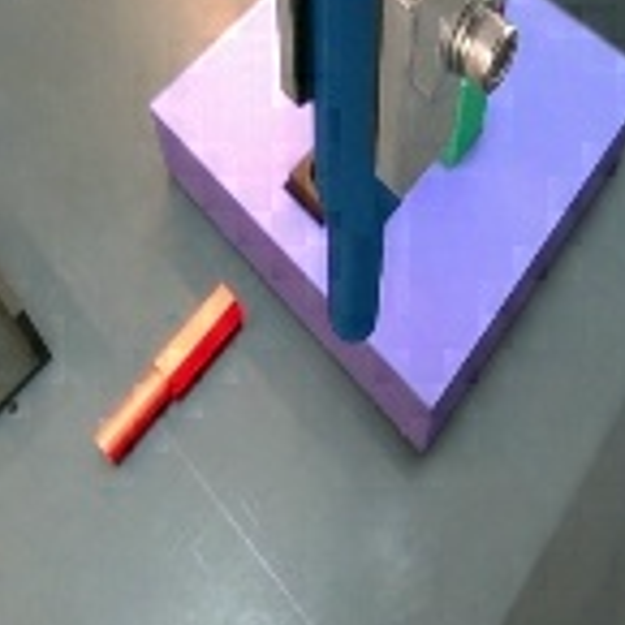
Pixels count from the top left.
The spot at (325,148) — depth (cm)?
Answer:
The depth is 15.3 cm.
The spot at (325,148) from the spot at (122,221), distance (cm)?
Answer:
That's roughly 33.6 cm.
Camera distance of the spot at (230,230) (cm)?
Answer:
It's 43.7 cm away.
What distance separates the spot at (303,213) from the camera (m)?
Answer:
0.392 m, roughly.
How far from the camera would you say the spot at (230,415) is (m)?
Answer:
The camera is 0.406 m from the spot at (230,415).
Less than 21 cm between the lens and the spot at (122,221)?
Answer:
no
